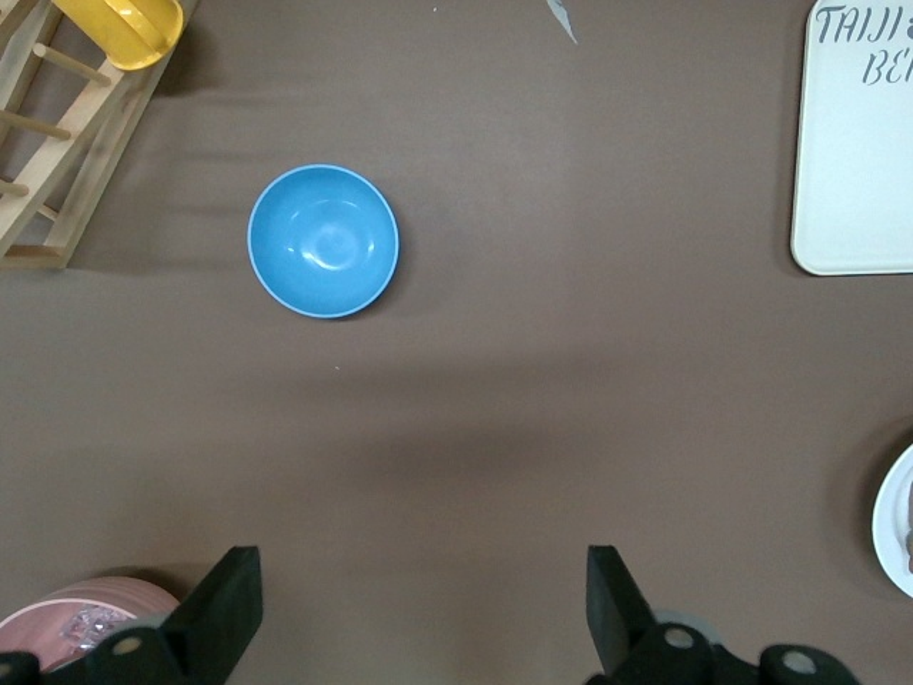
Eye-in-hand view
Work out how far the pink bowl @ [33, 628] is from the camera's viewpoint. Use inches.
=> I'd estimate 22.9 in.
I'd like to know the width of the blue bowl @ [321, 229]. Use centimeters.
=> Approximately 13.6 cm.
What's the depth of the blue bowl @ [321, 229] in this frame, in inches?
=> It's about 21.0 in away.
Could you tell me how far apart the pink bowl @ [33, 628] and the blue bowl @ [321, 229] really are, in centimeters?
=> About 52.2 cm.
